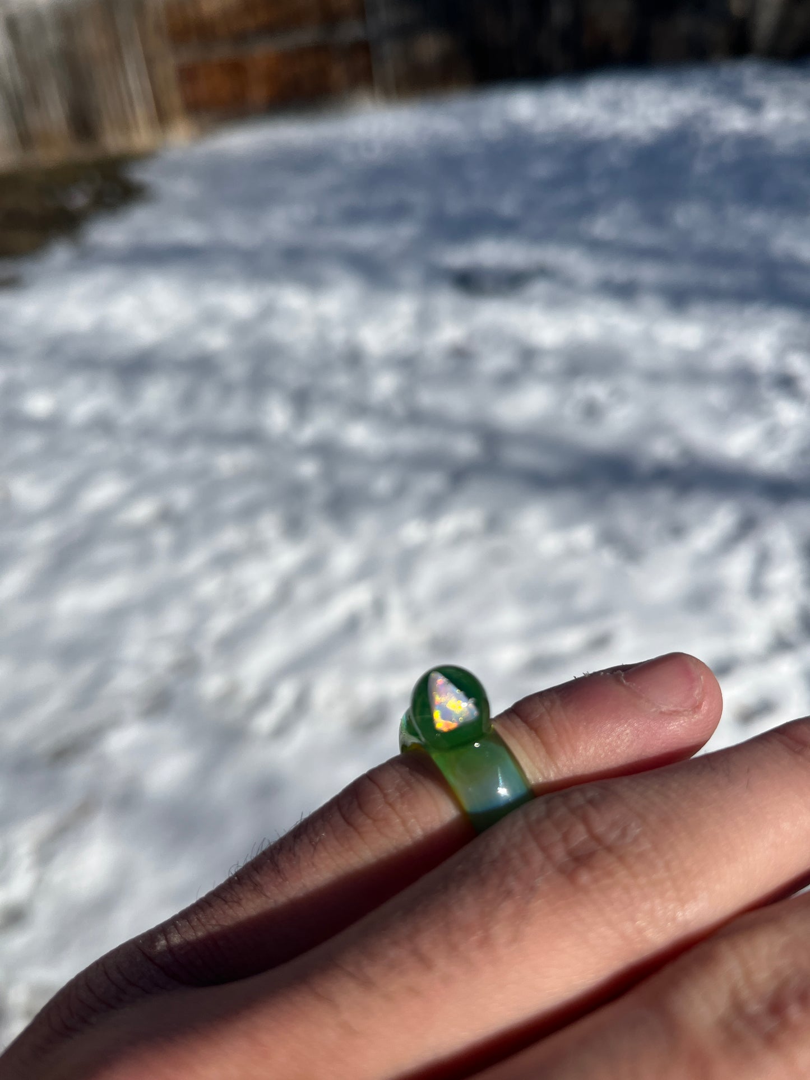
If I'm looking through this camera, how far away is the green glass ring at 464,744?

20.0 cm or so.

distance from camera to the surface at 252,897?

That's 19.5 cm.

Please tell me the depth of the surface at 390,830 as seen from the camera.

Around 19.8 cm.

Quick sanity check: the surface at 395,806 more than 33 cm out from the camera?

no

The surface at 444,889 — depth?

18.0 cm, roughly.

